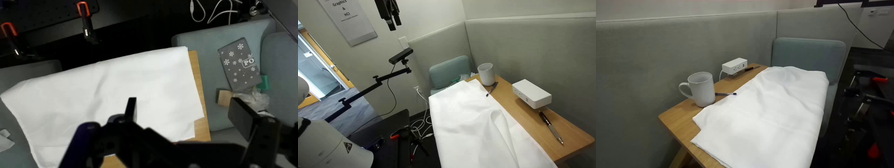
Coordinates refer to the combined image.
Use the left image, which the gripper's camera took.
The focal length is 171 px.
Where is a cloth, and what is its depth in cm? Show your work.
Pixel: (149, 77)
Opposite edges: (20, 127), (196, 88)
Span in pixels = sqrt((196 - 20)^2 + (127 - 88)^2) = 180 px
Actual span: about 67.1 cm
Depth = focal length * actual span / span in pixels = 171 * 67.1 / 180 = 63.7 cm
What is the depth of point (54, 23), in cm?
52.4
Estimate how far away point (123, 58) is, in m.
0.623
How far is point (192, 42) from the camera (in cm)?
98.0
